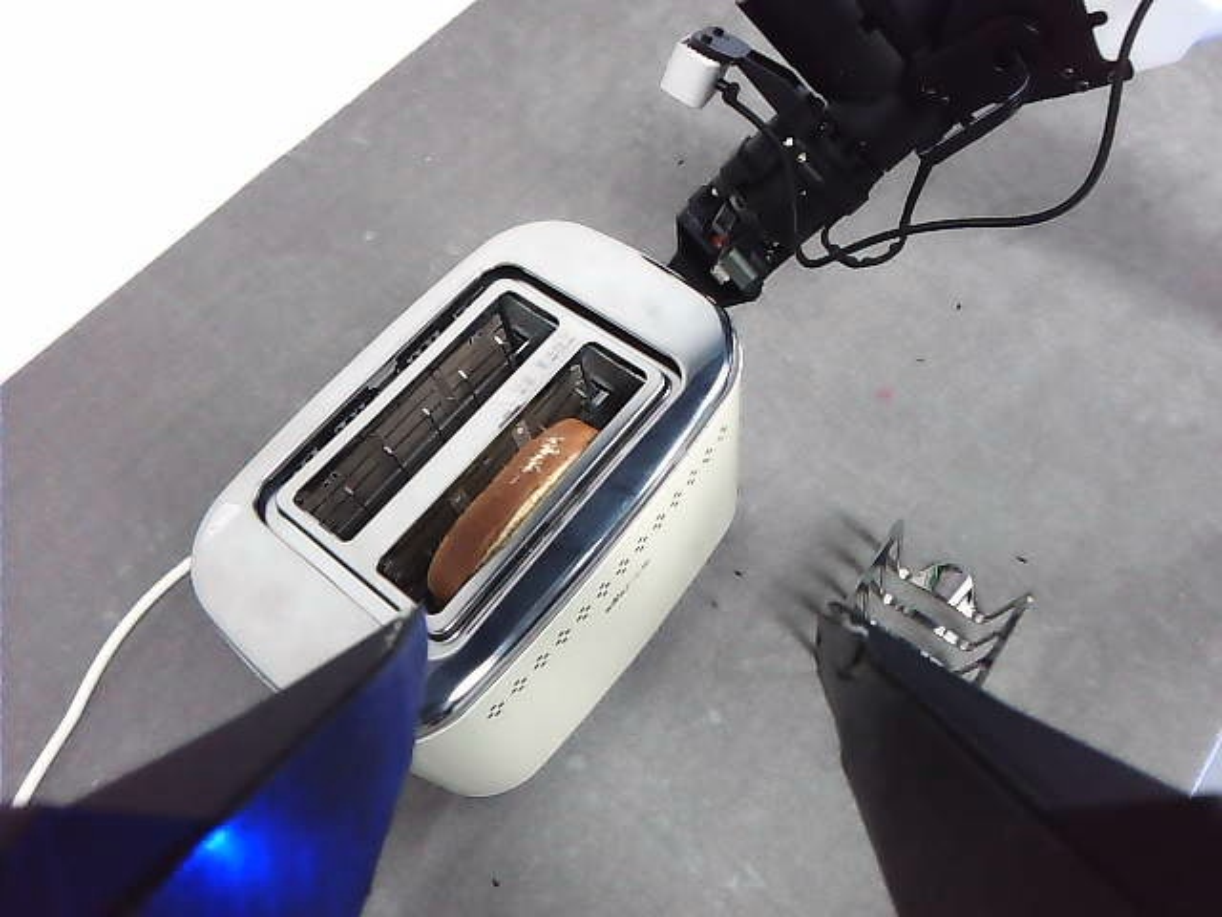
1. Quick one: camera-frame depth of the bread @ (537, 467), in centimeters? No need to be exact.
The depth is 36 cm.
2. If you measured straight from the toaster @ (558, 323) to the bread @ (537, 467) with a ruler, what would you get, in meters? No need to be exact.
Straight line: 0.08 m.
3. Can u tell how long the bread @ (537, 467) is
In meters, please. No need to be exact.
0.10 m or so.
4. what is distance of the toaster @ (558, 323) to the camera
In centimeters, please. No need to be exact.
41 cm from the camera.
